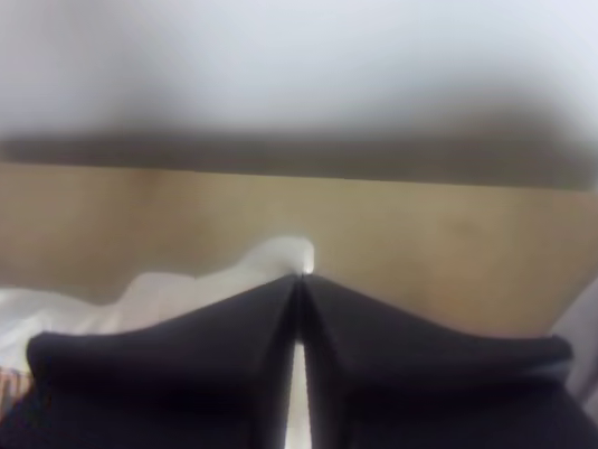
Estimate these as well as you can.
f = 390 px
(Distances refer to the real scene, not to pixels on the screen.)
The direct distance between the spot at pixel (x=521, y=67) and the spot at pixel (x=503, y=121) works out to 3.0 in.
The direct distance between the spot at pixel (x=571, y=277) and the spot at pixel (x=359, y=37) works out to 11.0 in.
The direct distance between the spot at pixel (x=508, y=10) and the spot at pixel (x=334, y=233) works out to 9.7 in.
The range from the camera to the spot at pixel (x=521, y=67) is 12.0 in.
Seen from the camera, of the spot at pixel (x=334, y=233) and the spot at pixel (x=503, y=121) the further one is the spot at pixel (x=503, y=121).
The spot at pixel (x=571, y=277) is at a depth of 9.1 in.
The camera sees the spot at pixel (x=359, y=37) at a depth of 12.8 in.
Between the spot at pixel (x=124, y=111) and the spot at pixel (x=508, y=10), the nearer to the camera turns out to be the spot at pixel (x=508, y=10).
